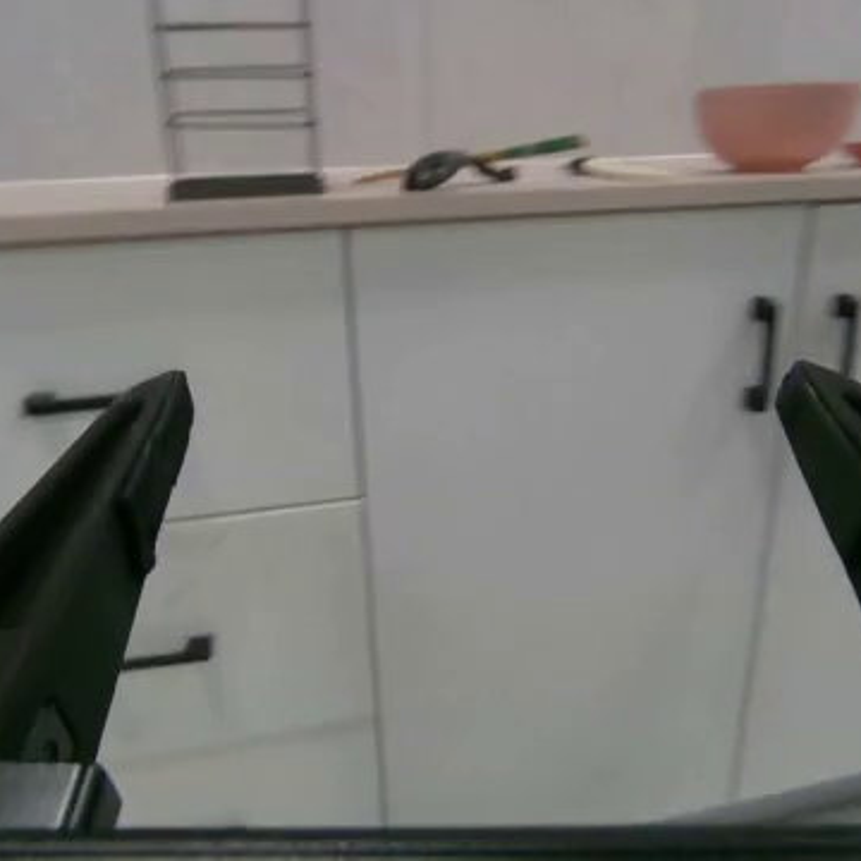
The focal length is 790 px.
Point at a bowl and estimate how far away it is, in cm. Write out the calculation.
Pixel: (768, 123)
Edges: (702, 131), (853, 124)
Span in pixels = √((853 − 702)² + (131 − 124)²) = 151 px
Physical span ≈ 13.6 cm
Distance from the camera = focal length × physical span ÷ span in pixels = 790 × 13.6 ÷ 151 = 71.2 cm
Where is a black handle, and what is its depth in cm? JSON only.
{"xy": [764, 309], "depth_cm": 67.9}
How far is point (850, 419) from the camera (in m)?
0.116
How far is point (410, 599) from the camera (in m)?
0.705
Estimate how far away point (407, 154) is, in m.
1.150
